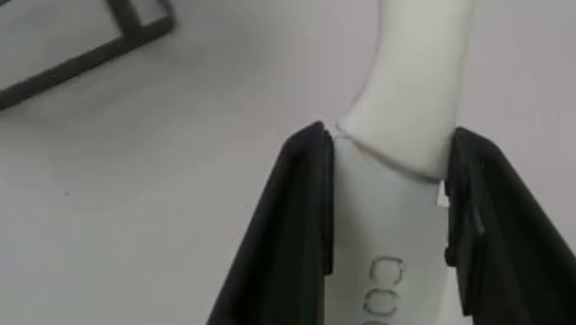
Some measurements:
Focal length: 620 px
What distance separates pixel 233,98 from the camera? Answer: 305 mm
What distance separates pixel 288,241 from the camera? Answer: 95 mm
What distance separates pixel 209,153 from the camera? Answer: 292 mm
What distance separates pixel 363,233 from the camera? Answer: 120 mm
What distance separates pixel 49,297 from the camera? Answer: 267 mm
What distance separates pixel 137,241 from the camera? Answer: 275 mm
